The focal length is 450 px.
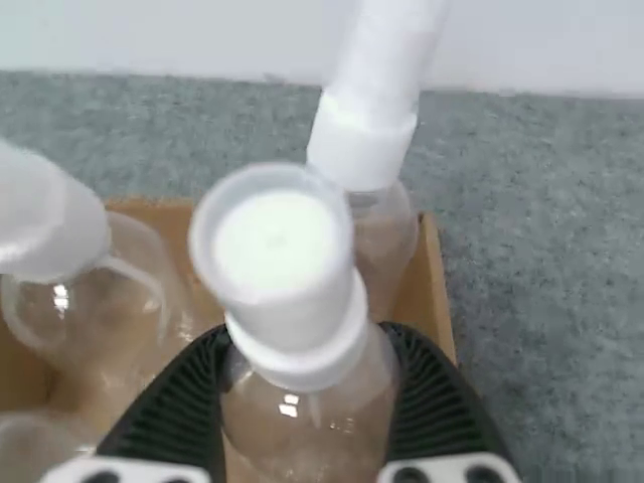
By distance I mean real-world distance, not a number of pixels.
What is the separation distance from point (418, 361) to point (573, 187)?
197mm

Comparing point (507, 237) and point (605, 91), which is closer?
point (507, 237)

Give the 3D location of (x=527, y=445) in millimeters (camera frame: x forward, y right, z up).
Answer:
(181, 78, -81)

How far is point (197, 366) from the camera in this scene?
99 millimetres

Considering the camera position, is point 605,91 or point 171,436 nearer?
point 171,436

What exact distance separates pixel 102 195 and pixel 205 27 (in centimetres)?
12.1

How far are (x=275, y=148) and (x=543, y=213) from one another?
0.511 ft

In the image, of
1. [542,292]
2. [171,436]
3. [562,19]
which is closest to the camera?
[171,436]

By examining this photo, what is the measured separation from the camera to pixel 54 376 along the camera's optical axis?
7.66 inches

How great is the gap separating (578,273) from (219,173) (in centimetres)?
19.6

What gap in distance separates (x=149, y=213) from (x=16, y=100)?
19.1 cm

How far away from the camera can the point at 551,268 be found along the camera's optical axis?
225 mm

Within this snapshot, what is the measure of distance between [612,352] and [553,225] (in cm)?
6.9

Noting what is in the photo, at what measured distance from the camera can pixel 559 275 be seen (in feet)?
0.733

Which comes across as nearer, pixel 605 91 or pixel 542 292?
pixel 542 292

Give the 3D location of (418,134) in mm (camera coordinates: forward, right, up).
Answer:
(276, 53, 66)

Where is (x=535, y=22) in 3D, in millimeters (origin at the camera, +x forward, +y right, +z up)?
(267, 119, 129)

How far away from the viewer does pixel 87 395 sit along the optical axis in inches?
7.57

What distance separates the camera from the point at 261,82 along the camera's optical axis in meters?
0.308

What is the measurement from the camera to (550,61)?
0.287 meters

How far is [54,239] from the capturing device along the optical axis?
0.276ft

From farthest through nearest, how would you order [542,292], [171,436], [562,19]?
[562,19] > [542,292] > [171,436]

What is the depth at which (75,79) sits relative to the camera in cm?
30.5
